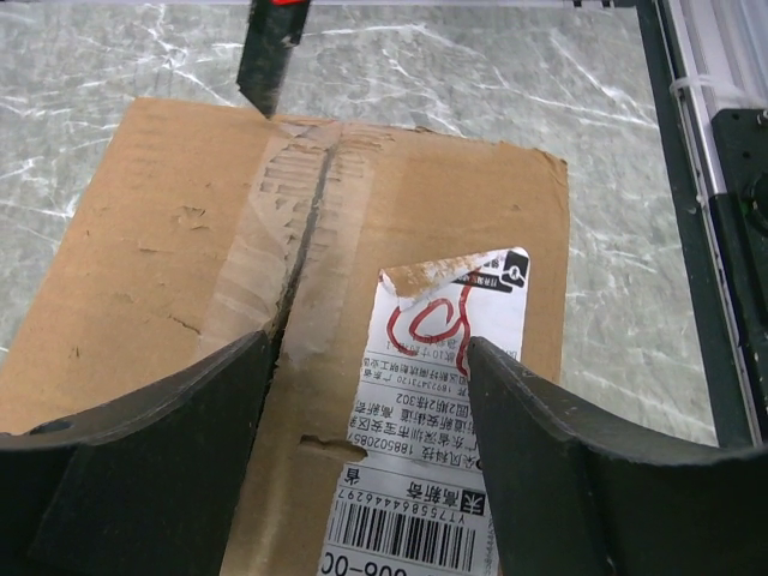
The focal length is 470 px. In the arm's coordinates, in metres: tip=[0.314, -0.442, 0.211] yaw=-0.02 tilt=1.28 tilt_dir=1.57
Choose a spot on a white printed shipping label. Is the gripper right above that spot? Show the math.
White printed shipping label: pixel (409, 510)
Spot straight below the gripper: (364, 348)
Offset right in the picture ~ 0.014 m
Offset up in the picture ~ -0.048 m
Picture right, in the arm's axes = (cos(yaw), sin(yaw)) = (cos(-0.02), sin(-0.02)) = (1.000, -0.020)
Picture up, in the arm's axes = (-sin(yaw), cos(yaw)) = (0.020, 1.000)
Move = offset right * picture right + offset up * picture up = 0.014 * (1.000, -0.020) + (-0.048) * (0.020, 1.000) = (0.013, -0.048) m
Goal = tip + move = (0.314, -0.442) + (0.013, -0.048) = (0.327, -0.490) m
Distance to move = sqrt(0.013**2 + (-0.048)**2) = 0.050 m
Lined up (within 0.02 m)? 0.050 >= 0.02, so no
